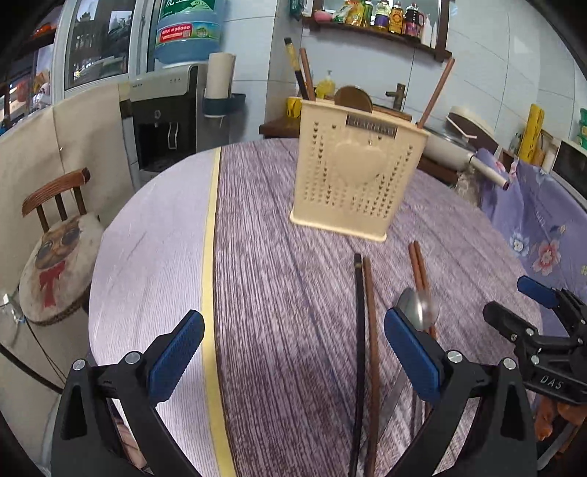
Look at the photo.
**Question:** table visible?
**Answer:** Yes.

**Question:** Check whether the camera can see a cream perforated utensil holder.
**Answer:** Yes.

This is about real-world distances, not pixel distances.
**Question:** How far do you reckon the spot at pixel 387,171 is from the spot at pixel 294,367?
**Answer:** Approximately 21.2 cm.

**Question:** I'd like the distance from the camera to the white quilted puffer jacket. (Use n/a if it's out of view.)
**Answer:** n/a

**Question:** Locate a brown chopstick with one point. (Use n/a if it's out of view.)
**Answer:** 374,349

